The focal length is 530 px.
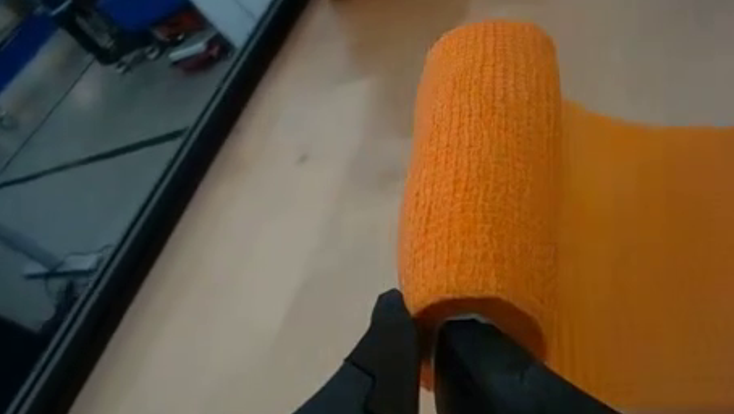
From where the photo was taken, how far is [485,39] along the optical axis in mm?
132

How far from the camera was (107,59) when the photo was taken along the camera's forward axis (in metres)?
3.569

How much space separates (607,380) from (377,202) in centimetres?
13.3

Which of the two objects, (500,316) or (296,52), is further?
(296,52)

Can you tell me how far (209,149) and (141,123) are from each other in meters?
2.724

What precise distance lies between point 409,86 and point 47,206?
3066mm

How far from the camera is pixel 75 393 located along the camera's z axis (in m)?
0.272

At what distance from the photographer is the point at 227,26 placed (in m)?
2.542

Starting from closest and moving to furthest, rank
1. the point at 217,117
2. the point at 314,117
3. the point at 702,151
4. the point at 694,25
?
1. the point at 702,151
2. the point at 694,25
3. the point at 314,117
4. the point at 217,117

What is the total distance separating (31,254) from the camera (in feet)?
7.886

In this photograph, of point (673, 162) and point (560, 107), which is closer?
point (560, 107)

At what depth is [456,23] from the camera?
0.294 metres

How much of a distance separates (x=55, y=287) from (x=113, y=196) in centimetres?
47.3

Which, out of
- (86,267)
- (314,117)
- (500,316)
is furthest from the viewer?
(86,267)

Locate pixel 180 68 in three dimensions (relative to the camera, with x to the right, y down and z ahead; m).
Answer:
(-1.065, -0.789, 3.046)

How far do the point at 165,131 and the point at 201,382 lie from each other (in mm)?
2550

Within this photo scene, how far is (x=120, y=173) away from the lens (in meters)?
2.536

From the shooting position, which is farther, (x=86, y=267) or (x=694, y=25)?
(x=86, y=267)

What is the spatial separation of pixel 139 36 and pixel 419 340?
362.9 centimetres

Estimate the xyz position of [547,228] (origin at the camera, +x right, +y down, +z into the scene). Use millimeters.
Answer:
(37, 4, 106)

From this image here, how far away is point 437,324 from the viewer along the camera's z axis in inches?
3.55

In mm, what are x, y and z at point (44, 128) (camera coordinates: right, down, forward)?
(-2364, -574, 3905)

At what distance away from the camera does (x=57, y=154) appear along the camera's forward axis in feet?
10.936
